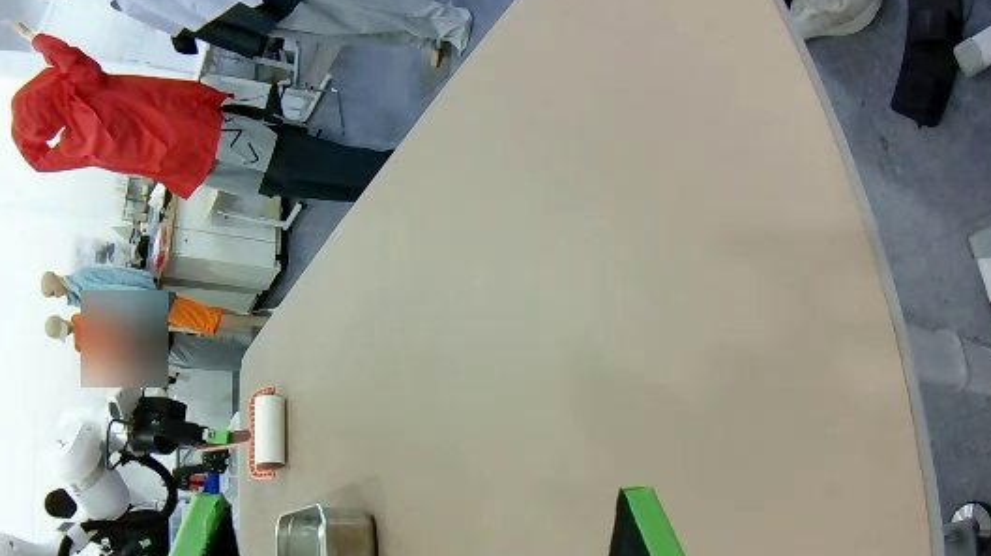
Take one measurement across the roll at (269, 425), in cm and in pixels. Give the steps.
Real size ≈ 10.6 cm
Edges: (269, 395), (269, 468)
Size in the image = 468 - 395 = 73 px
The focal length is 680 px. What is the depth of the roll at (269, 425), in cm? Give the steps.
Depth = focal length · real size / size in the image = 680 · 10.6 / 73 = 98.7 cm
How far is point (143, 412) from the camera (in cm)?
101.1
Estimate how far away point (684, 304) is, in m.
0.327
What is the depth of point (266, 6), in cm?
202.1
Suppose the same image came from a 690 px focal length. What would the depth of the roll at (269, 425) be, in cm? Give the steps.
Depth = focal length · real size / size in the image = 690 · 10.6 / 73 = 100.2 cm
